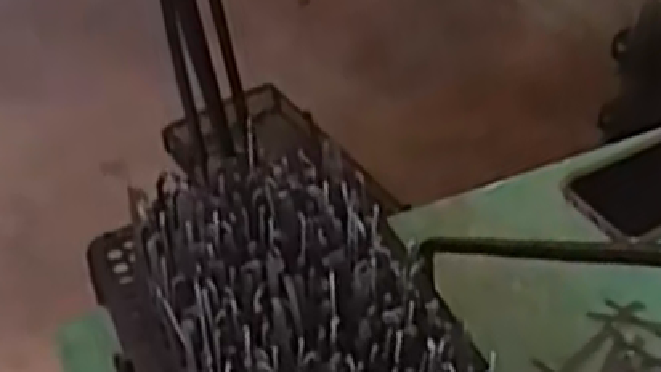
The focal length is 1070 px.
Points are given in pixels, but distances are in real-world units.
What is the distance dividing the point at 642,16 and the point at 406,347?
146.2cm

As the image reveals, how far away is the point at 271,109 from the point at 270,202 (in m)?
0.870

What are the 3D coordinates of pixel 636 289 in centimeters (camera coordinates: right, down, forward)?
(18.3, 6.2, 62.6)

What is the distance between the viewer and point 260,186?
1.763 feet

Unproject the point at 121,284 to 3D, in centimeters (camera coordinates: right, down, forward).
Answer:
(-10.7, 5.2, 58.0)

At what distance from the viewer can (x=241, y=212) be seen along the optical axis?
1.715ft

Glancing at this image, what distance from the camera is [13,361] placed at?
4.932ft

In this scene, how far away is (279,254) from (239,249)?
0.062 feet

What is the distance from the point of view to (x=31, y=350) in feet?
4.920

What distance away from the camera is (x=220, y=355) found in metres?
0.448

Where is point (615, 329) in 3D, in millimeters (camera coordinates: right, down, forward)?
(167, 84, 613)

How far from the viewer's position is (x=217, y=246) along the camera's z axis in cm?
50.9

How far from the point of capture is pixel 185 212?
0.529m

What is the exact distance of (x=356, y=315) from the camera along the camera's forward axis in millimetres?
461

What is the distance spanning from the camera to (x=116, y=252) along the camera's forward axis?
0.569 metres
